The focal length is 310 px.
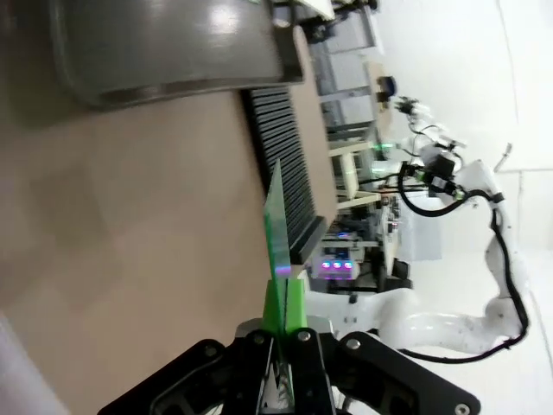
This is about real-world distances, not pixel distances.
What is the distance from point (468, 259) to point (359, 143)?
331.5cm

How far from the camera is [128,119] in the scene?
313 millimetres

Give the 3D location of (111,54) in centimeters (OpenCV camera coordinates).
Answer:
(-17.7, -17.0, 27.5)

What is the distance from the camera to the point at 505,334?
0.64m

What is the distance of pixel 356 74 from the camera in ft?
11.17

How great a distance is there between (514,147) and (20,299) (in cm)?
464.6

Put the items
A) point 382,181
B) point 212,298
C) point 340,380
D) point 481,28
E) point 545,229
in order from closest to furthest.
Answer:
point 340,380 → point 212,298 → point 382,181 → point 481,28 → point 545,229

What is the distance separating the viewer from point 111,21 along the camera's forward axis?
0.873 ft

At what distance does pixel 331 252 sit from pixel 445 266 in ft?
7.44

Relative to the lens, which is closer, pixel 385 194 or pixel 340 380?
pixel 340 380

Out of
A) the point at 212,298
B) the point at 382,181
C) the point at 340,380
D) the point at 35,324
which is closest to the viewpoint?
the point at 340,380

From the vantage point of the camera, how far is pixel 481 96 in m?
3.17

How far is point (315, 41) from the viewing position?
9.570ft

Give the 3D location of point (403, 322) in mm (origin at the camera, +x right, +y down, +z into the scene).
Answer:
(345, 296, 764)

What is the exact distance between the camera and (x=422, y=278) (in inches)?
158.13

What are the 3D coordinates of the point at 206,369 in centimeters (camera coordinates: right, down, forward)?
(-2.4, 5.4, 9.7)

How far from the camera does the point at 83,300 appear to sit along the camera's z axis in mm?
256

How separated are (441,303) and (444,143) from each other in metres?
3.43

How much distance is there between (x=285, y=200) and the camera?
2.019 ft

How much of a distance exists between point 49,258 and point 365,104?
371.4 centimetres

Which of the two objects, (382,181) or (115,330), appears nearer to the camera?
(115,330)

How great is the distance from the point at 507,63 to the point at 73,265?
439.7cm

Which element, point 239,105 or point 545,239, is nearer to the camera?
point 239,105
